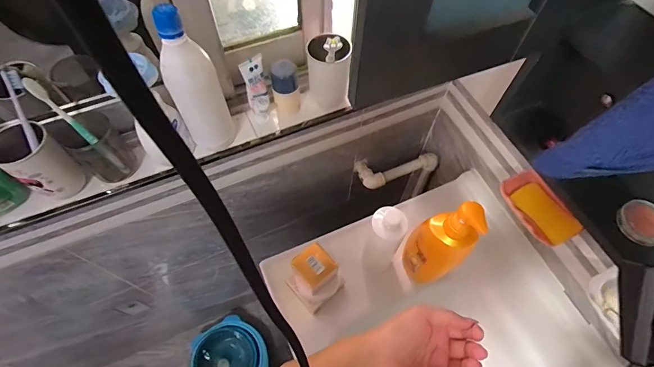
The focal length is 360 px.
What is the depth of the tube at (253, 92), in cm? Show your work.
Edge pixels: (249, 58), (261, 123)
True span ≈ 11.3 cm
Span in pixels = √((261 - 249)² + (123 - 58)²) = 66 px
Distance from the camera = focal length × true span / span in pixels = 360 × 11.3 / 66 = 61.6 cm
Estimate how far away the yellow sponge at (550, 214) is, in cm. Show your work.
Edge pixels: (521, 186), (569, 239)
True span ≈ 11.9 cm
Span in pixels = √((569 - 521)² + (239 - 186)²) = 72 px
Distance from the camera = focal length × true span / span in pixels = 360 × 11.9 / 72 = 59.5 cm
